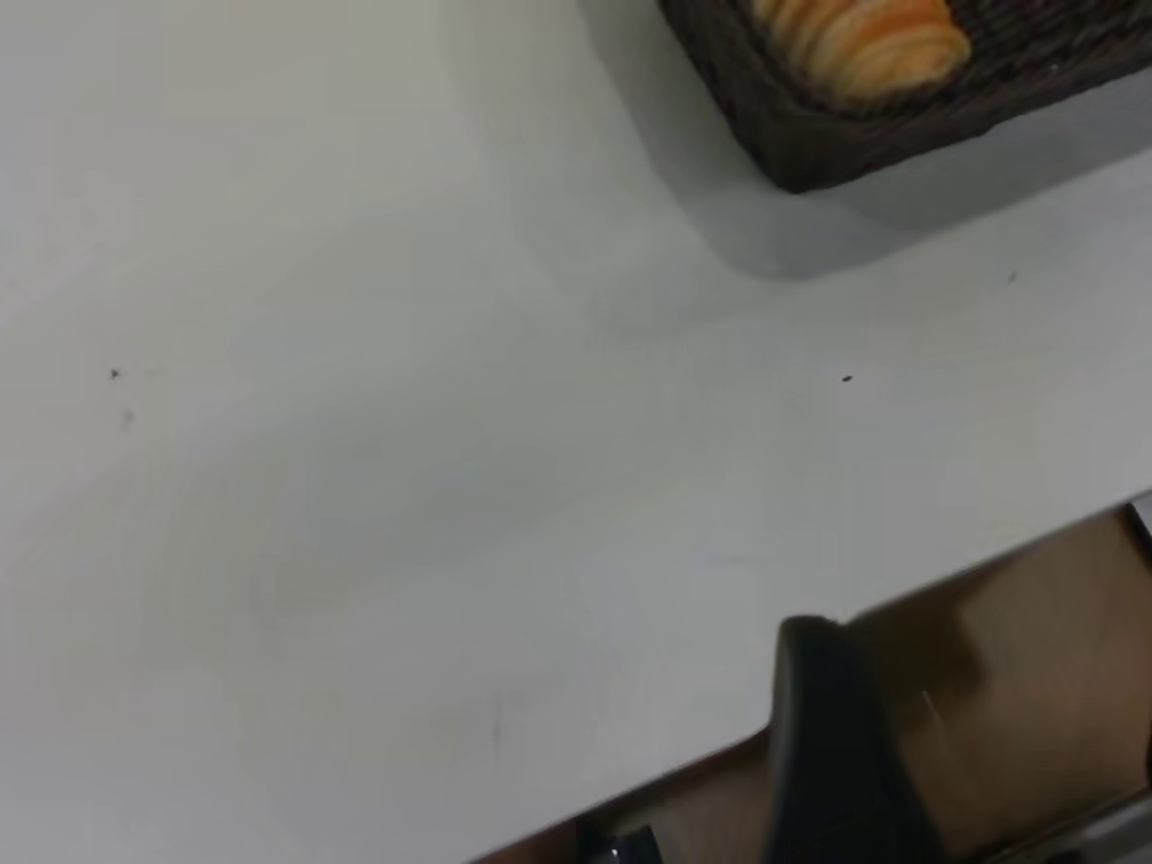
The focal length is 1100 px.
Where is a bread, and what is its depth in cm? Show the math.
Location: (864, 36)
Edge pixels: (773, 56), (969, 56)
Apparent span = 969 − 773 = 196 px
Physical span ≈ 7.1 cm
Depth = focal length × physical span ÷ apparent span = 1100 × 7.1 ÷ 196 = 39.8 cm
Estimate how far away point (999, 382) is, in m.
0.45
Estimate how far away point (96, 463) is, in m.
0.44
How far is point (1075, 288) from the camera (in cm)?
46.6
